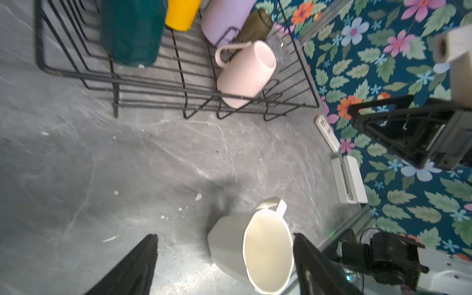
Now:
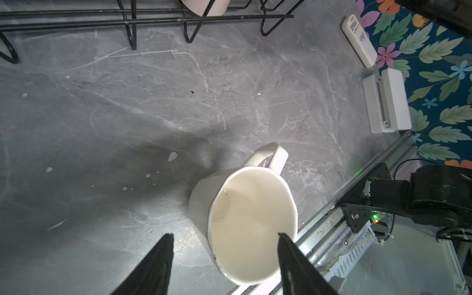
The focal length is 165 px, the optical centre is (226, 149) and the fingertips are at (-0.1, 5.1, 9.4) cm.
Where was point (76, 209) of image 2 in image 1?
[126, 228]
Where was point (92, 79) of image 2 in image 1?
[156, 133]
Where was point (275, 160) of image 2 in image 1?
[279, 209]
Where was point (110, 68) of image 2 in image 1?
[169, 128]
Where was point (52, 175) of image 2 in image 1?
[117, 198]
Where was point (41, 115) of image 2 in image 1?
[120, 153]
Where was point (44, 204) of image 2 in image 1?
[106, 219]
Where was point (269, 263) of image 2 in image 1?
[278, 282]
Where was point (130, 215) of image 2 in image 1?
[162, 241]
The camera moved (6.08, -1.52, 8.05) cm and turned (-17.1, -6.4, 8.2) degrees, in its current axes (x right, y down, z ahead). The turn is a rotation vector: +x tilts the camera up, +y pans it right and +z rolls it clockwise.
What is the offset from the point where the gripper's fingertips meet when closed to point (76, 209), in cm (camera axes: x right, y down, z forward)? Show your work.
Match in image 1: (126, 228)
Lens distortion: small
Without the rotation = (126, 228) rotated by (17.1, 6.4, -8.2) degrees = (165, 181)
Parallax in x = 165 - 76 = 89 px
Pixels from centre = 165 - 226 = -61 px
Depth = (focal length * move right - pixels from centre * move ahead) / parallax = (165 * 6.08 - (-61) * 8.05) / 89 = (1003.2 - (-491.05)) / 89 = 1494.25 / 89 = 16.8 cm
Right of the camera ~ -15.3 cm
Down from the camera ~ 5.7 cm
Offset = (right, down, depth) - fingertips = (-15.3, 5.7, 16.8) - (-0.1, 5.1, 9.4) = (-15.2, 0.6, 7.4) cm
Between the fingers? no
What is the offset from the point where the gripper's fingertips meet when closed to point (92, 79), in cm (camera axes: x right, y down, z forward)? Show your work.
Match in image 1: (156, 133)
Lens distortion: small
Without the rotation = (156, 133) rotated by (17.1, 6.4, -8.2) degrees = (168, 92)
Parallax in x = 168 - 92 = 76 px
Pixels from centre = 168 - 226 = -58 px
Depth = (focal length * move right - pixels from centre * move ahead) / parallax = (165 * 6.08 - (-58) * 8.05) / 76 = (1003.2 - (-466.9)) / 76 = 1470.1 / 76 = 19.3 cm
Right of the camera ~ -15.7 cm
Down from the camera ~ -7.7 cm
Offset = (right, down, depth) - fingertips = (-15.7, -7.7, 19.3) - (-0.1, 5.1, 9.4) = (-15.6, -12.8, 9.9) cm
Between the fingers? no
